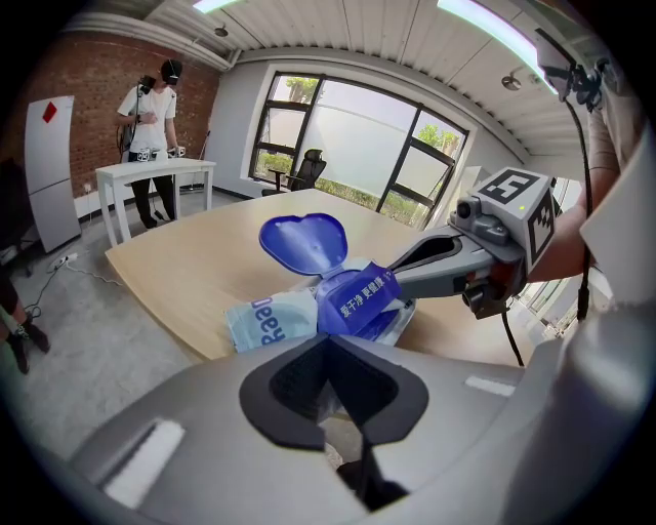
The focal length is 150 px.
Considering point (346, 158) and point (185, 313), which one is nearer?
point (185, 313)

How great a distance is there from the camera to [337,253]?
153 mm

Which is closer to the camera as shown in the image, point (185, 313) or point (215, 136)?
point (185, 313)

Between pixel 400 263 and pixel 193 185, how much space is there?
391.6 centimetres

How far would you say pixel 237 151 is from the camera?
2.29 metres

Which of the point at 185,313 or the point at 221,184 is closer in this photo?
the point at 185,313

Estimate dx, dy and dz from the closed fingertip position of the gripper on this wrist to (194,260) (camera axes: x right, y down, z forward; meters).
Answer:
(-0.169, -0.052, 0.046)

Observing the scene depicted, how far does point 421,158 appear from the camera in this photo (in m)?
2.08

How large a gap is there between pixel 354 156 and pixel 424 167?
1222 mm

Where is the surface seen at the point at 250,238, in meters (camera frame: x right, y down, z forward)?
(-0.123, -0.035, 0.238)

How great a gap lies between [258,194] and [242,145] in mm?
990

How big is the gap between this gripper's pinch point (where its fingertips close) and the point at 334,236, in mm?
91

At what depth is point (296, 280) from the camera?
0.637 feet

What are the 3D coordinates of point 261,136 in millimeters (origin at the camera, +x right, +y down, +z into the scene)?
(-1225, -2353, 2389)

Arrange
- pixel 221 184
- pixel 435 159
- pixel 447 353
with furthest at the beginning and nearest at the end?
pixel 221 184 > pixel 435 159 > pixel 447 353

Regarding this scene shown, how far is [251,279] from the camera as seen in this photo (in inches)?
6.72

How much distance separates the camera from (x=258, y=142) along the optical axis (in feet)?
7.93

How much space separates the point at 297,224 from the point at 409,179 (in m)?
2.92

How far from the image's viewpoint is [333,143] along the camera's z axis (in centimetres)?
226.9

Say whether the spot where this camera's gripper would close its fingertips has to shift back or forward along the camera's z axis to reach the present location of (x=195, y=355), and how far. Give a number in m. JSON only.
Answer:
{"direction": "back", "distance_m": 0.022}

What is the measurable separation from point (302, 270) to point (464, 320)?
0.33 meters

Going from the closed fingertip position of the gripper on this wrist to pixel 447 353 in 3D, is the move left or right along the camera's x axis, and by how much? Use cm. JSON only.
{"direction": "right", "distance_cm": 15.7}

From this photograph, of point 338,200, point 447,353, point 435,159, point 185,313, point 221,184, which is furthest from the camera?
point 221,184

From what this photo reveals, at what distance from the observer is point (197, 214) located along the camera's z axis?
0.24m

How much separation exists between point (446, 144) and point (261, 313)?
3.35 metres

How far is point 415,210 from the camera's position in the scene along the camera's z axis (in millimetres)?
2519

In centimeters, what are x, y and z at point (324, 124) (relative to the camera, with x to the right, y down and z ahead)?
(-2.7, -229.6, 214.5)
